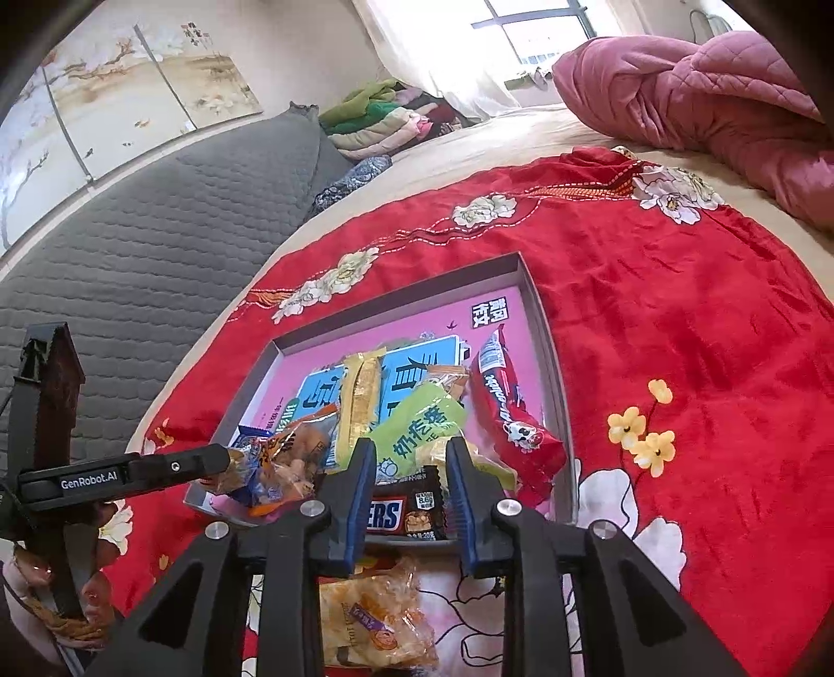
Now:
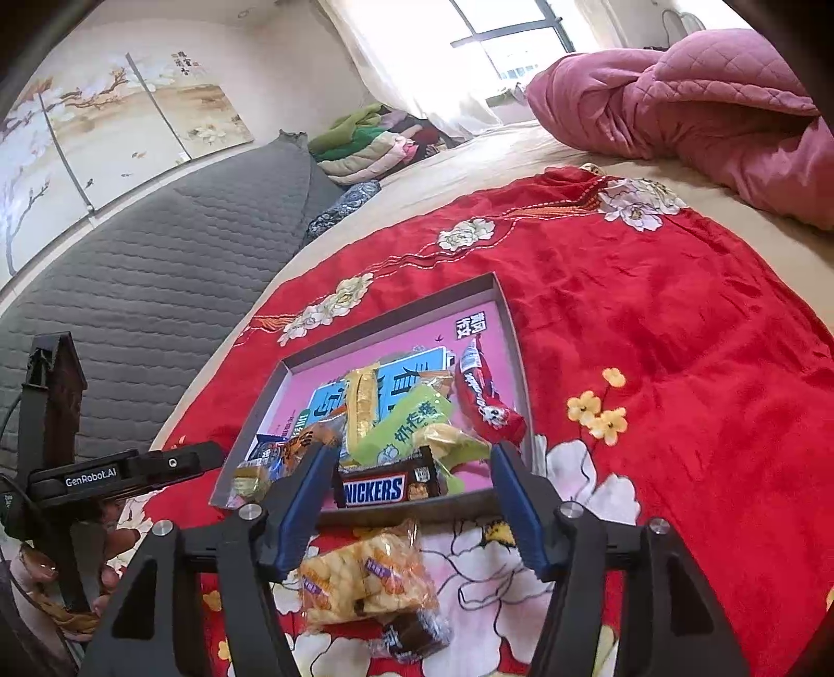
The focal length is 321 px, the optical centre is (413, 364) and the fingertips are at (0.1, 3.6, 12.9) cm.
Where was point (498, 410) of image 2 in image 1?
[527, 428]
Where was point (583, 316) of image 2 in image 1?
[624, 312]
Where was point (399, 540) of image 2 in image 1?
[393, 583]
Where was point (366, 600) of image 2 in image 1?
[351, 648]
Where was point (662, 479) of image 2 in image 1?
[713, 526]
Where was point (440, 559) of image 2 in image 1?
[442, 604]
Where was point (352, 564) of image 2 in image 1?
[334, 606]
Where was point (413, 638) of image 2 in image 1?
out of view
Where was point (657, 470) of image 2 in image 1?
[708, 514]
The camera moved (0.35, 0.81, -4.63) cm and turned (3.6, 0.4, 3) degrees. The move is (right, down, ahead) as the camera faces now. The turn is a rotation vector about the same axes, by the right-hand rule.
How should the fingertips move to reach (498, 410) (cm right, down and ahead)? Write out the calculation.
Match in image 1: (527, 428)
Lens distortion: too large to triangulate
Estimated depth ≈ 18.2 cm
Right of the camera ≈ 5.0 cm
Down from the camera ≈ 2.6 cm
Offset = (right, down, depth) - fingertips = (5.0, 2.6, 18.2) - (0.1, 3.6, 12.9) = (4.9, -1.0, 5.3) cm
Is that point where the fingertips would close? no
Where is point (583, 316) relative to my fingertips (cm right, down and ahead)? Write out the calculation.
Match in image 1: (624, 312)
Lens distortion: too large to triangulate
Estimated depth ≈ 22.7 cm
Right of the camera ≈ 13.5 cm
Down from the camera ≈ -3.8 cm
Offset = (right, down, depth) - fingertips = (13.5, -3.8, 22.7) - (0.1, 3.6, 12.9) = (13.4, -7.4, 9.8) cm
Is that point where the fingertips would close? no
